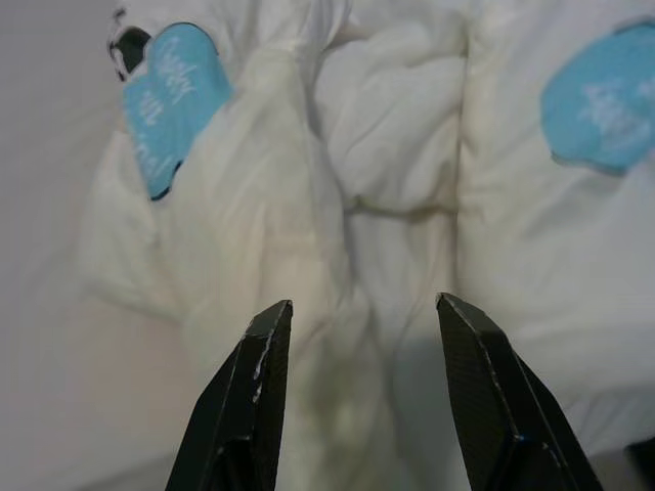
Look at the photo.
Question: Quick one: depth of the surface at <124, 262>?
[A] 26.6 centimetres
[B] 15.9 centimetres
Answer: A

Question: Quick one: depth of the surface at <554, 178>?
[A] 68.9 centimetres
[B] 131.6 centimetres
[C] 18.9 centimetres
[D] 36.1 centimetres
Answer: C

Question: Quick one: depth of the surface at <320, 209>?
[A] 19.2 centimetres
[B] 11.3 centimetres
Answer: A

